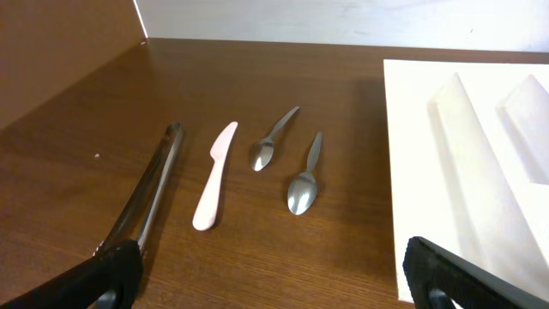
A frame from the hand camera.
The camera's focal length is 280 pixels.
Figure out whether the pink plastic knife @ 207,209 lies left or right of the hand.
Left.

How far forward until the jaws are level with the pink plastic knife?
15.4cm.

How far are the gripper fingertips from the large metal spoon @ 262,149?
23.5cm.

